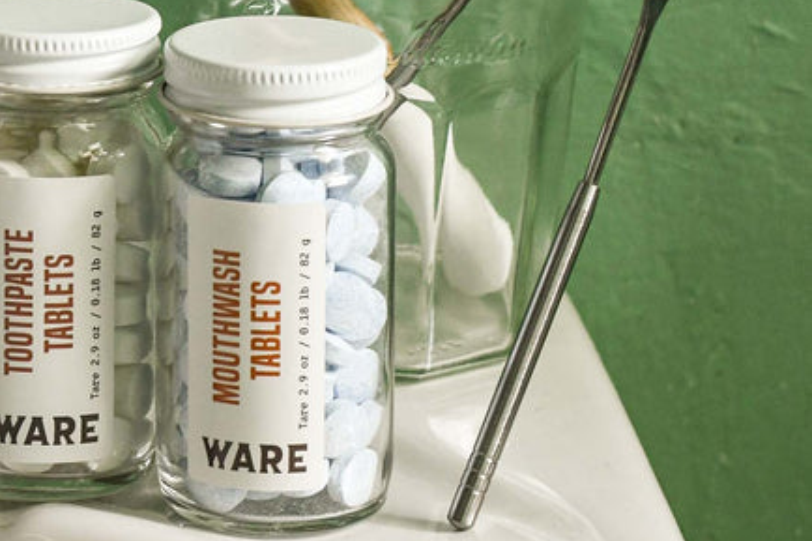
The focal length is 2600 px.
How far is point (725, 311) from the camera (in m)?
0.602
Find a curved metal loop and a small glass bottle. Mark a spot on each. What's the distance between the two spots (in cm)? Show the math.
Curved metal loop: at (610, 118), depth ≈ 48.0 cm
Small glass bottle: at (274, 276), depth ≈ 45.1 cm
Difference in the image plane ≈ 6.8 cm
Depth difference = 48.0 - 45.1 = 2.9 cm
Total distance = √(difference in the image plane² + depth difference²) = √(6.8² + 2.9²) = 7.4 cm
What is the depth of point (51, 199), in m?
0.463
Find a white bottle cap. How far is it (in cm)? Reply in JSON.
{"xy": [277, 70], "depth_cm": 44.8}
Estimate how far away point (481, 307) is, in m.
0.537
